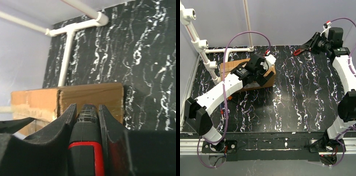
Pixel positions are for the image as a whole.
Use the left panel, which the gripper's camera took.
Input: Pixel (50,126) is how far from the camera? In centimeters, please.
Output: about 9.5 centimeters
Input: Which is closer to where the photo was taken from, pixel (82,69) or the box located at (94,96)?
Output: the box located at (94,96)
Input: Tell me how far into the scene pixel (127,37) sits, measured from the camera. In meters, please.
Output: about 0.483 meters
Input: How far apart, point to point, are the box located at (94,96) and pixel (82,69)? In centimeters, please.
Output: about 27.0 centimeters
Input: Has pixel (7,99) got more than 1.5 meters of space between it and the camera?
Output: no
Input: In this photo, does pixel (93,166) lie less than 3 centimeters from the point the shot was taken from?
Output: no
